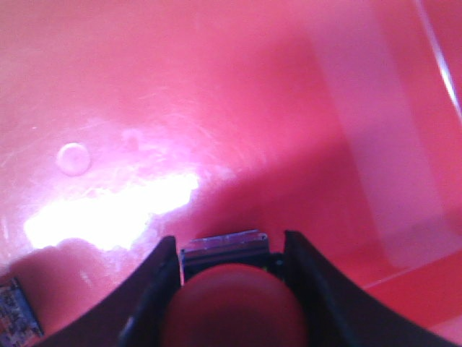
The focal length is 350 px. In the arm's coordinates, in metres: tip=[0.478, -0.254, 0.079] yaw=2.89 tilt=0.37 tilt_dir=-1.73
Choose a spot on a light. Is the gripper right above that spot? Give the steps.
Light: at (110, 220)
Going straight down, the gripper lands at: (237, 262)
Error right in the image ≈ -0.062 m
Error up in the image ≈ 0.007 m
Image right, in the arm's axes = (cos(yaw), sin(yaw)) = (cos(2.89), sin(2.89)) = (-0.969, 0.249)
Image up, in the arm's axes = (-sin(yaw), cos(yaw)) = (-0.249, -0.969)
Move = error right × image right + error up × image up = -0.062 × (-0.969, 0.249) + 0.007 × (-0.249, -0.969) = (0.058, -0.022) m
Target = tip + move = (0.478, -0.254) + (0.058, -0.022) = (0.536, -0.276) m
Length of the move = √(0.058² + (-0.022)²) = 0.062 m
Lined up (within 0.02 m)? 0.062 ≥ 0.02, so no
